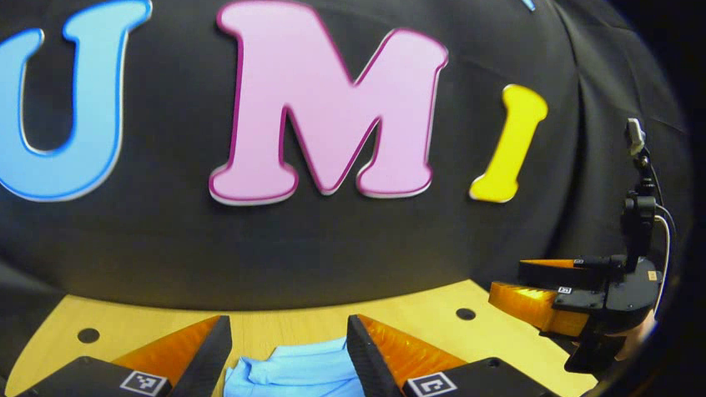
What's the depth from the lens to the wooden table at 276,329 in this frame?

Roughly 52.3 cm.

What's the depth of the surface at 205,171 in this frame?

Roughly 29.6 cm.

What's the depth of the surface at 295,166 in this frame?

Roughly 34.2 cm.

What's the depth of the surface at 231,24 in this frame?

Roughly 22.7 cm.

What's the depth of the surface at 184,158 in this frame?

Roughly 27.8 cm.

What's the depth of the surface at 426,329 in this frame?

Roughly 59.5 cm.

